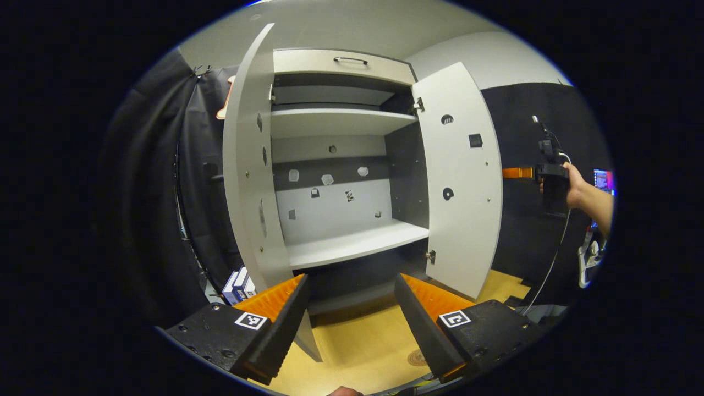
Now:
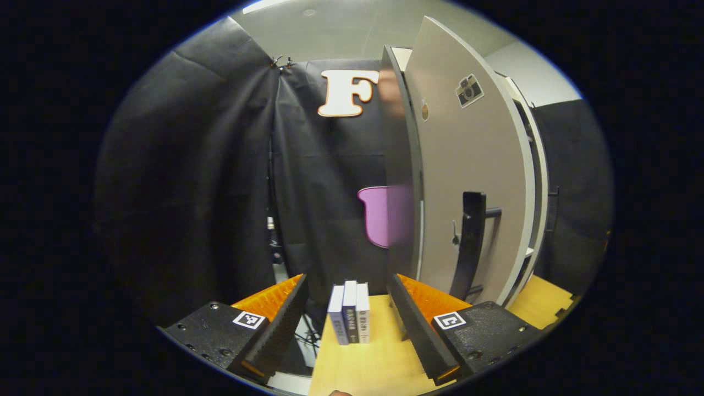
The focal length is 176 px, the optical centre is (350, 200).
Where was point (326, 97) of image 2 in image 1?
[225, 100]
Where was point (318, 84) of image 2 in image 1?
[223, 89]
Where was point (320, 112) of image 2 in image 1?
[218, 116]
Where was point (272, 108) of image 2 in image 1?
[182, 116]
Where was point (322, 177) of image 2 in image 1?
[217, 174]
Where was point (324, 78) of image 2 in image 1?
[229, 83]
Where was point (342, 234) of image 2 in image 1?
hidden
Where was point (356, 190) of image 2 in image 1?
hidden
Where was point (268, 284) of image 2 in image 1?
[188, 276]
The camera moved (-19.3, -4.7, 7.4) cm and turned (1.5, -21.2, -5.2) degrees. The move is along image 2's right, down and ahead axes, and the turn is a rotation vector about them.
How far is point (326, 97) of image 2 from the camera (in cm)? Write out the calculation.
Match in image 1: (225, 100)
Lens distortion: too large to triangulate
Estimated depth ≈ 61.7 cm
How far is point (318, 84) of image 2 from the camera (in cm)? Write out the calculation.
Match in image 1: (223, 89)
Lens distortion: too large to triangulate
Estimated depth ≈ 60.9 cm
